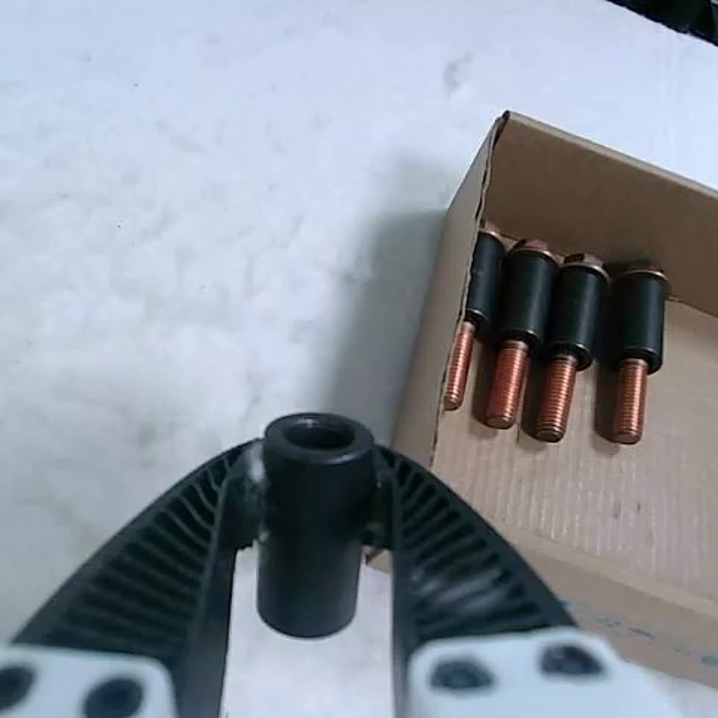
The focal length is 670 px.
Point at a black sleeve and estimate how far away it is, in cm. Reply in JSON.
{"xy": [314, 525], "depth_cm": 12.3}
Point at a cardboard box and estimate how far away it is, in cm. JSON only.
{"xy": [633, 195], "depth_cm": 23.4}
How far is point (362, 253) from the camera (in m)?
0.249
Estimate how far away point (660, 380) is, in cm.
25.4
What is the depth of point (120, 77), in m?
0.269
